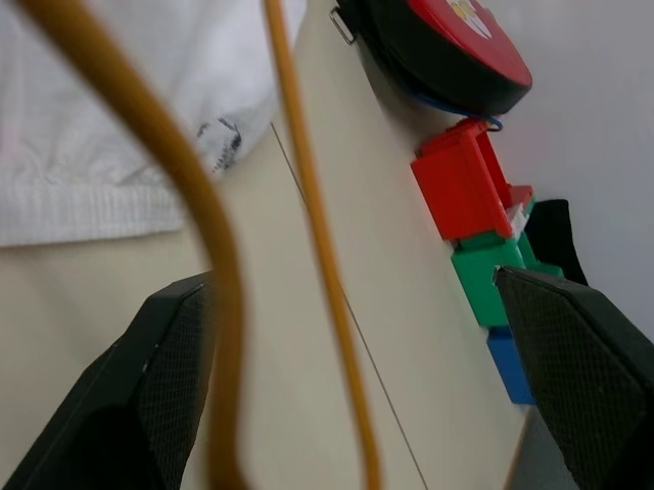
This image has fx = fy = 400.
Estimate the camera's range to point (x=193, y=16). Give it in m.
0.213 meters.
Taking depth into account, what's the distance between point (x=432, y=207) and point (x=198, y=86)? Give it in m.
0.322 meters.
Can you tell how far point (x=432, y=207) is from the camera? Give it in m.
0.464 meters.
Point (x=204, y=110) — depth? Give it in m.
0.205 meters.
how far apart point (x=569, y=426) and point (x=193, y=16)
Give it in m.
0.239 meters.
